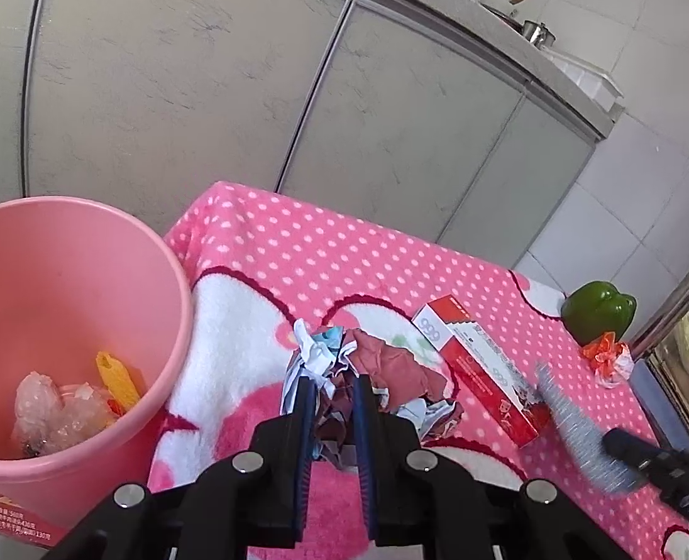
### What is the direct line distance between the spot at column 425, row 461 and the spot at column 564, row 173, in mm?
993 mm

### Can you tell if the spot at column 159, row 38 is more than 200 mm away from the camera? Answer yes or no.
Yes

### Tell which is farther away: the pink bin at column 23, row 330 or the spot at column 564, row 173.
The spot at column 564, row 173

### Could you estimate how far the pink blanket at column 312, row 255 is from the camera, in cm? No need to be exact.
32 cm

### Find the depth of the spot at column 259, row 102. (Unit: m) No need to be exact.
0.47 m

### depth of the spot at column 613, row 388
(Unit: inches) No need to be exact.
15 in

